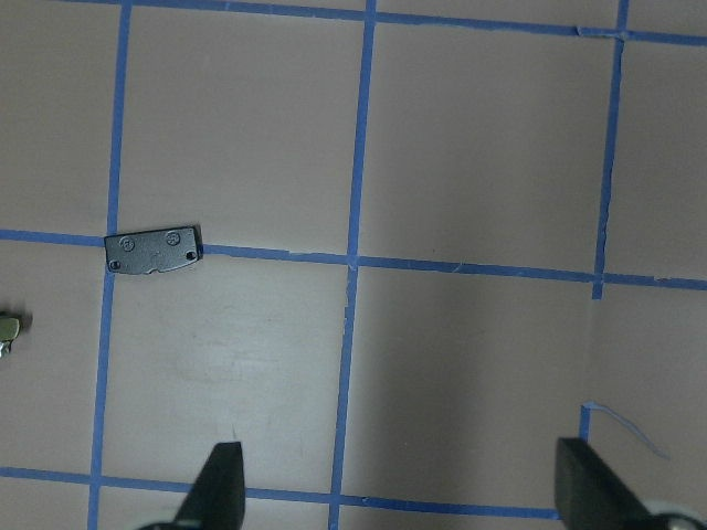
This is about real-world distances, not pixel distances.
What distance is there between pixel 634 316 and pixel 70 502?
23.38 inches

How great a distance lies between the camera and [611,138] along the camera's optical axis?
1.645 feet

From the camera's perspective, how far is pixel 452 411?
509 millimetres

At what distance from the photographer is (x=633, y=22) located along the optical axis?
498 mm

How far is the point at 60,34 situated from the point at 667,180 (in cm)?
61.5

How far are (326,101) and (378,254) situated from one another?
0.159 metres

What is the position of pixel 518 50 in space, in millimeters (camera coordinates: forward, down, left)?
(500, -212, -158)

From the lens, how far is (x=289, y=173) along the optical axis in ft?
1.656

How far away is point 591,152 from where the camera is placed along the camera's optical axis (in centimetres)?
50.2

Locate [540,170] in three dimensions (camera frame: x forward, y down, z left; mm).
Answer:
(503, -95, -181)

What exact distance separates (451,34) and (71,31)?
374 millimetres

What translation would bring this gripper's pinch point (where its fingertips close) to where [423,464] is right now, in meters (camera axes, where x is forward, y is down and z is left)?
(0.350, 0.139, -0.054)

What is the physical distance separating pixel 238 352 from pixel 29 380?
0.694ft

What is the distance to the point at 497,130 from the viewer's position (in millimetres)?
502

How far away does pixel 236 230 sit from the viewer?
1.661 ft

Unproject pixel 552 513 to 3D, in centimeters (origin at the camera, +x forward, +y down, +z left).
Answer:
(51.0, 24.7, -19.6)

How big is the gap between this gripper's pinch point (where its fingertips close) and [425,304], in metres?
0.351

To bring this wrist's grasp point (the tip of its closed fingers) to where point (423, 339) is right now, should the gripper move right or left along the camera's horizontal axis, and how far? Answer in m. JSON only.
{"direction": "right", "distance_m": 0.054}

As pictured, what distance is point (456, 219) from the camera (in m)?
0.505

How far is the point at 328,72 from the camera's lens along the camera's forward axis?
50.2cm

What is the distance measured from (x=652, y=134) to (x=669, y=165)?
0.115ft

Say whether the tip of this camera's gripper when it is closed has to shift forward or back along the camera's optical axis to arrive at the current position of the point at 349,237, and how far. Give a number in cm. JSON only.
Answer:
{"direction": "forward", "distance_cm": 34.5}
